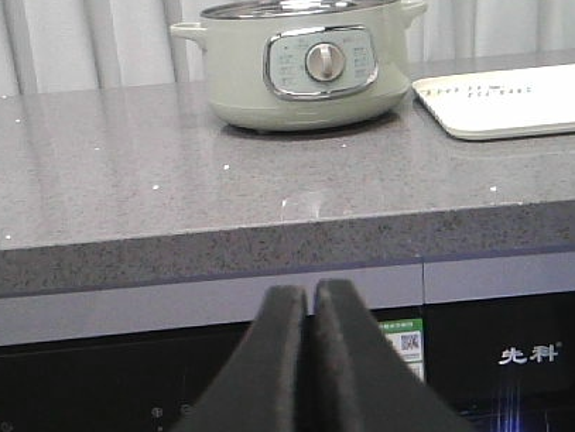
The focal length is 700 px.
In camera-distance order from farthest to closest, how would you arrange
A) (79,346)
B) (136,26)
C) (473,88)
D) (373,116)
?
(136,26)
(473,88)
(373,116)
(79,346)

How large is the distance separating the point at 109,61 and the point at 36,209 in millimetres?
579

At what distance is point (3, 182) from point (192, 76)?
492mm

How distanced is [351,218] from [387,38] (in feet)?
0.935

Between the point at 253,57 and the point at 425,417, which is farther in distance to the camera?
the point at 253,57

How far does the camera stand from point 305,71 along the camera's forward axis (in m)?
0.707

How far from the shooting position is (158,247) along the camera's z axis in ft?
1.804

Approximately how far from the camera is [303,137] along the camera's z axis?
0.753 metres

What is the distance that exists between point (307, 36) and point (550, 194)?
292 mm

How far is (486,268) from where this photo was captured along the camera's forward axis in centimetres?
56.9

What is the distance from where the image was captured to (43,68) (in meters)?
1.137

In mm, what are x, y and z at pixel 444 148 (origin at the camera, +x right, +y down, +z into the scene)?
(153, -65, 674)

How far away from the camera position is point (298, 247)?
1.807ft

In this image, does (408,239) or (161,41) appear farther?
(161,41)

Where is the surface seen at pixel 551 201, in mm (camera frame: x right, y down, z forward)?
(204, -12, 536)

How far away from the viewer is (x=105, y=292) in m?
0.568

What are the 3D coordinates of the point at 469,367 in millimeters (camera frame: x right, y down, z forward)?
(155, 128, 606)

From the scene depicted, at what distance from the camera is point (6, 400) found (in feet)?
1.986

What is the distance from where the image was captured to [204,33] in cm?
76.3

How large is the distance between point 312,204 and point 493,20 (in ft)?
2.251

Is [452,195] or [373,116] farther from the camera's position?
[373,116]

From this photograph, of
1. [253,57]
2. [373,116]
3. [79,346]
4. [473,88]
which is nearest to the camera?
[79,346]

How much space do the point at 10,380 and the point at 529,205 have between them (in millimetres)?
442
